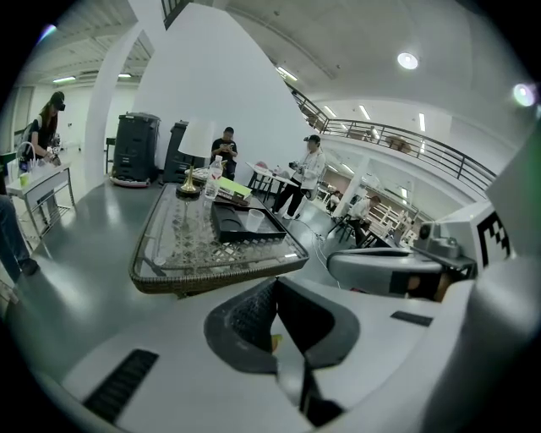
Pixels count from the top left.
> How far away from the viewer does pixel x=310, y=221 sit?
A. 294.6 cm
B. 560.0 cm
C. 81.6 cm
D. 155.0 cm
A.
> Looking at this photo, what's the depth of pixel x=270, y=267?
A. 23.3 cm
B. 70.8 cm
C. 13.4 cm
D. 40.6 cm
D.
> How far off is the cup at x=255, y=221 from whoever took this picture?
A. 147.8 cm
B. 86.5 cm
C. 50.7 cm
C.
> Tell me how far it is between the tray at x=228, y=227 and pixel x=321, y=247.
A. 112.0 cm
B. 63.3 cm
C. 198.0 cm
C.
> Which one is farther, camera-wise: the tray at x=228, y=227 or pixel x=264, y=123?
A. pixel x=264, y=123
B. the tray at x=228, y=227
A.
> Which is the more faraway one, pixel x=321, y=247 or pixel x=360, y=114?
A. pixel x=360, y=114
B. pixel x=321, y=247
A.
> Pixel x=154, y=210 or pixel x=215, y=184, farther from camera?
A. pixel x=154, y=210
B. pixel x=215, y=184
B.
